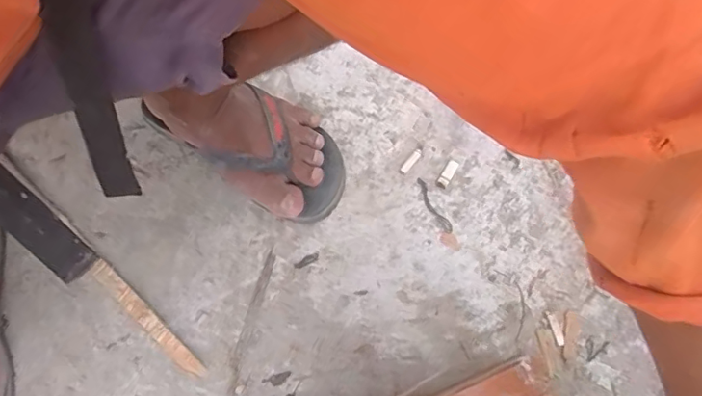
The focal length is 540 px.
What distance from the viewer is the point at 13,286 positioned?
0.52 metres

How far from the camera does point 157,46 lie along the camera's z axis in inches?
11.03

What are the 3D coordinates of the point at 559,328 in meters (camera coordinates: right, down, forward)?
(0.185, 0.115, 0.480)

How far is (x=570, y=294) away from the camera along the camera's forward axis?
49.5 cm

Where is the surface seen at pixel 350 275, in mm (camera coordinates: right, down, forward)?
(-1, 72, 510)

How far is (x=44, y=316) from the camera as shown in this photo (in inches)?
20.08

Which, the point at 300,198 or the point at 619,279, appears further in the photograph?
the point at 300,198

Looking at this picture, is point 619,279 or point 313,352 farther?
point 313,352

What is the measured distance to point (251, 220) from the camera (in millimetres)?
536

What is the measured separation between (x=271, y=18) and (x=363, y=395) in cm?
33.2

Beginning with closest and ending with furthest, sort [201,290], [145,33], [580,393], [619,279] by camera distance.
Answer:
[619,279]
[145,33]
[580,393]
[201,290]

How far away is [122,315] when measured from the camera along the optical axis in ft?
1.67

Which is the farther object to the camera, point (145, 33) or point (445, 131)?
point (445, 131)

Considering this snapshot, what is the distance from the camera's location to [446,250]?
0.52 meters

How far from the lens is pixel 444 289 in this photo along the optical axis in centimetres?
50.2

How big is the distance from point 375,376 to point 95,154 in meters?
0.29

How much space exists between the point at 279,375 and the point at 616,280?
339mm

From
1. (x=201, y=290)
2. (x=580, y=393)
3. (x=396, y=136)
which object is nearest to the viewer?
(x=580, y=393)

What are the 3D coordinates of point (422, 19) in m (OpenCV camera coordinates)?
(0.018, -0.044, 0.135)

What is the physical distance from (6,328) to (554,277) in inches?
19.97

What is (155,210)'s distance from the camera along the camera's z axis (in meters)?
0.55

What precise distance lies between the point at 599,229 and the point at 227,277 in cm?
38.4

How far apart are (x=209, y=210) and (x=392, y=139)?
199mm
